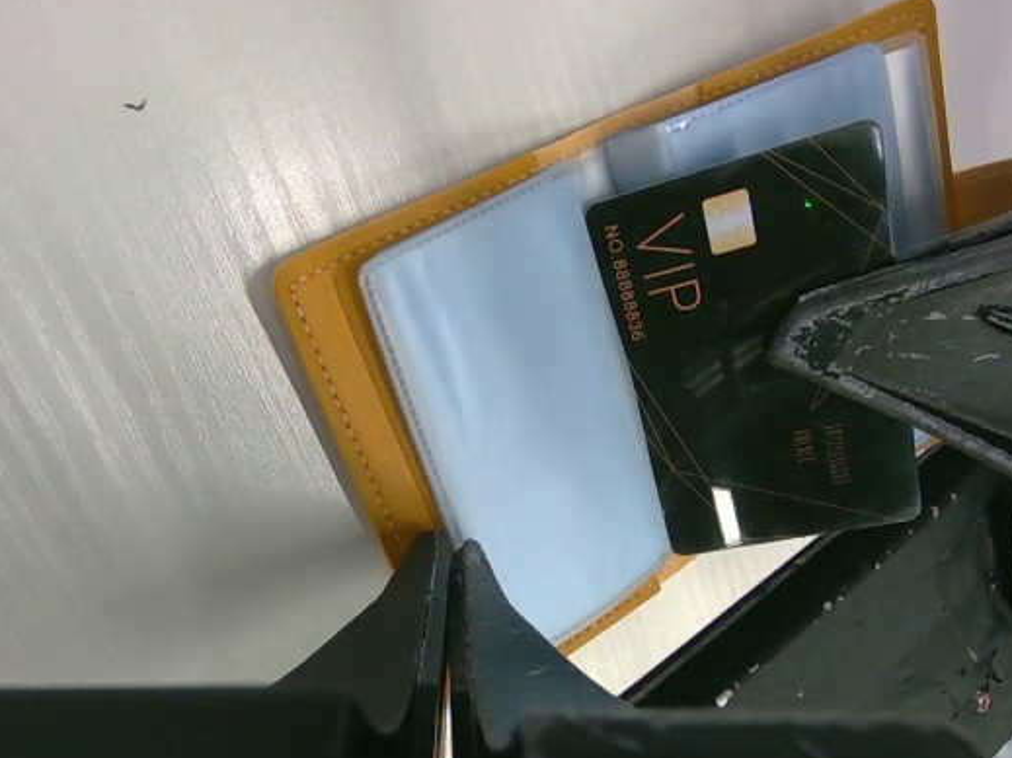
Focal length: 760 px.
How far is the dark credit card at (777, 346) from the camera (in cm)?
16.2
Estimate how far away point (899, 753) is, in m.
0.03
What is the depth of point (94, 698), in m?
0.03
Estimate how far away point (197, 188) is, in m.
0.12
